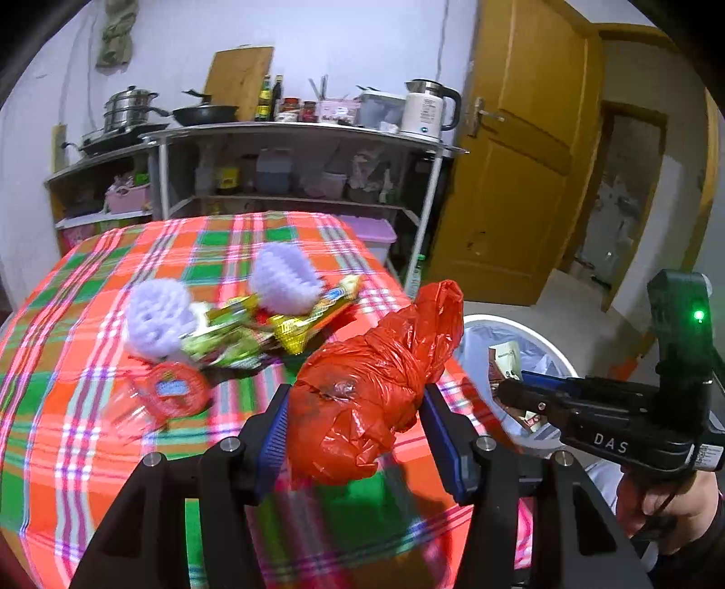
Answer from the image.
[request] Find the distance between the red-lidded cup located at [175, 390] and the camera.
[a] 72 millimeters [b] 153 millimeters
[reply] b
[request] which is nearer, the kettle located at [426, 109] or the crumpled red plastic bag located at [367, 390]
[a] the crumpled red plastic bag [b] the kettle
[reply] a
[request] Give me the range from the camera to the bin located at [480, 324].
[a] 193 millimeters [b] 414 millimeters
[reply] b
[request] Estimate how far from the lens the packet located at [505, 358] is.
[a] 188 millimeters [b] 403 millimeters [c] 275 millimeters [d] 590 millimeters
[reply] a
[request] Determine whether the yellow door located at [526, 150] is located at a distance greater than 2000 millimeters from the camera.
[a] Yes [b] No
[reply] b
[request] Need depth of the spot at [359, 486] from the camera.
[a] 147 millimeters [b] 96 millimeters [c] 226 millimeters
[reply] a
